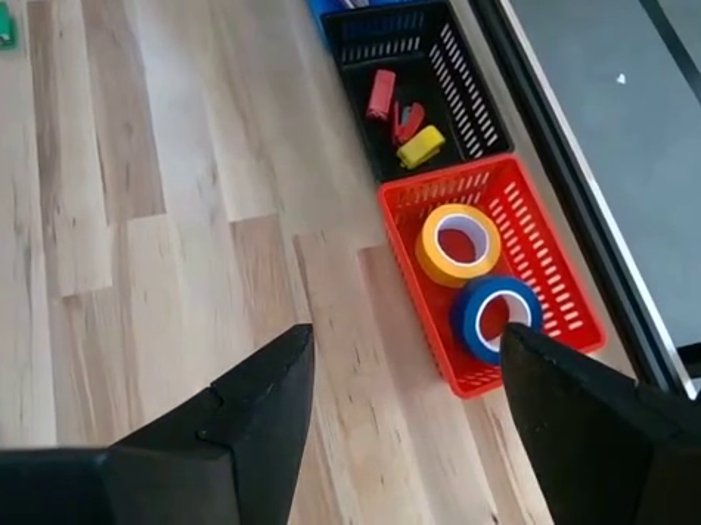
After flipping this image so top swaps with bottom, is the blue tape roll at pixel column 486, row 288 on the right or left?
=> right
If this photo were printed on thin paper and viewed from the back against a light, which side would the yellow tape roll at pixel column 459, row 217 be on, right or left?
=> left
